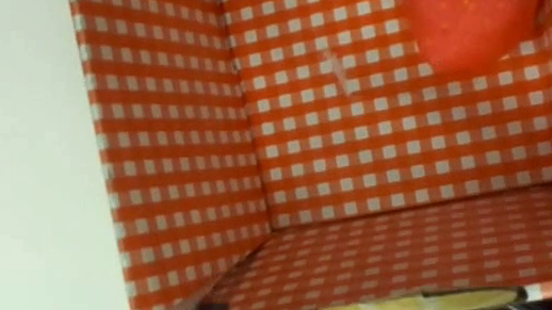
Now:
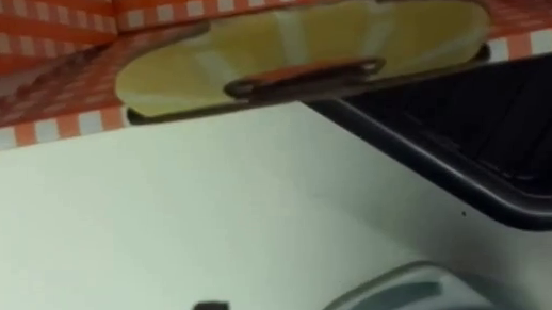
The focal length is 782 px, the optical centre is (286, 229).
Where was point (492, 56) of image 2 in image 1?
[529, 297]
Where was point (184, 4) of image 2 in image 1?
[320, 209]
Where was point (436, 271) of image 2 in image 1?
out of view
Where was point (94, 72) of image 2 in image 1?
[253, 284]
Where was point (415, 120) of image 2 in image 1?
hidden
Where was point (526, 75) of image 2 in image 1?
out of view
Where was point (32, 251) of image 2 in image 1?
out of view
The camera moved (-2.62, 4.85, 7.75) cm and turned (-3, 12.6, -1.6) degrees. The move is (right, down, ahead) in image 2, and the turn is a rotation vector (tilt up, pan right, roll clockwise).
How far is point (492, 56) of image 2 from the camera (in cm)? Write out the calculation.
Same point in image 1: (529, 297)
Lens distortion: small
With the camera's turn undone = (529, 297) rotated by (3, -12.6, 1.6) degrees = (348, 258)
Shift in y = 258 - 56 = 202 px
Pixels from centre = 258 - 229 = 29 px
Depth = (focal length * move down - pixels from centre * move ahead) / shift = (782 * 4.85 - 29 * 7.75) / 202 = (3792.7 - 224.75) / 202 = 3567.95 / 202 = 17.7 cm
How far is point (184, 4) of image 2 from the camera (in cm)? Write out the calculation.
Same point in image 1: (320, 209)
Lens distortion: small
With the camera's turn undone = (320, 209) rotated by (3, -12.6, 1.6) degrees = (148, 166)
Shift in y = 166 - 4 = 162 px
Pixels from centre = 166 - 229 = -63 px
Depth = (focal length * move down - pixels from centre * move ahead) / shift = (782 * 4.85 - (-63) * 7.75) / 162 = (3792.7 - (-488.25)) / 162 = 4280.95 / 162 = 26.4 cm
